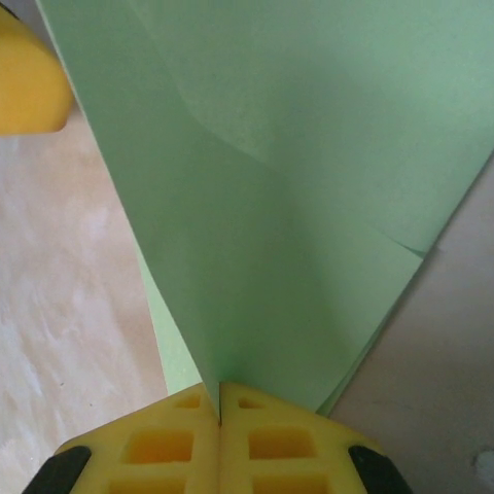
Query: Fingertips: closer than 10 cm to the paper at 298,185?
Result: Yes
